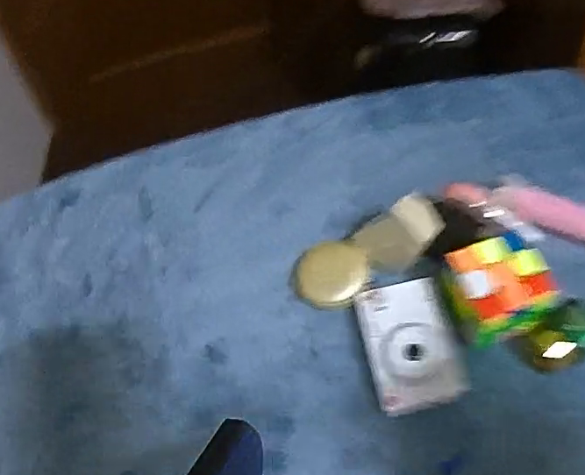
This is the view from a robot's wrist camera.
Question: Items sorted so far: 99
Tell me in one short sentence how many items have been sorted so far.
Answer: 99 items have been sorted so far.

Question: For this image, determine the depth of the point at 558,336. Report lengths in cm. Answer in JSON.
Answer: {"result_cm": 30.1}

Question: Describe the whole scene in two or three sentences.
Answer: A mottled blue surface holds a cluster of small objects on its right side, including a silver compact camera, a colourful puzzle cube, a round gold item, a beige block and something long and pink. The left side of the surface is mostly clear, and a dark tip pokes in at the bottom edge. Behind the surface is a dark brown area, and the image is rather blurry.

Question: what is distance of the colourful puzzle cube at 500,288 to the camera
Report lengths in cm. Answer in JSON.
Answer: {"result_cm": 30.3}

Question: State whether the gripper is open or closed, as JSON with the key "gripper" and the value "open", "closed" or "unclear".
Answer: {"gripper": "unclear"}

Question: From the camera, how far is the pink tube at 571,216 in cm? Answer in JSON.
Answer: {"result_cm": 35.7}

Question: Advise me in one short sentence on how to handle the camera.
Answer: Grip it gently by its sides and avoid touching the lens.

